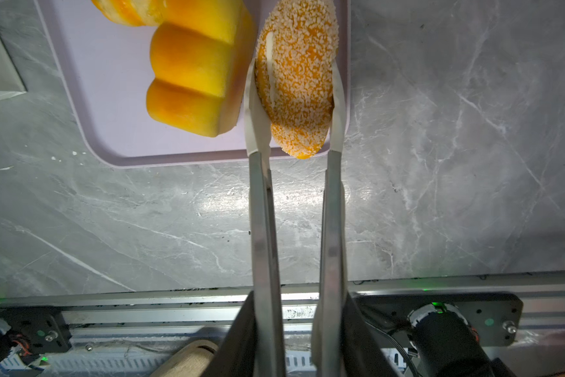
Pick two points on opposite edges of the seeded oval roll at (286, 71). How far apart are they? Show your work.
True size ≈ 5.1 cm
Opposite edges: (255, 69), (331, 74)
Apparent size = √((331 - 255)² + (74 - 69)²) = 76 px
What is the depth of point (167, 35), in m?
0.135
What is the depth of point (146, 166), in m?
0.227
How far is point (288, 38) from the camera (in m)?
0.136
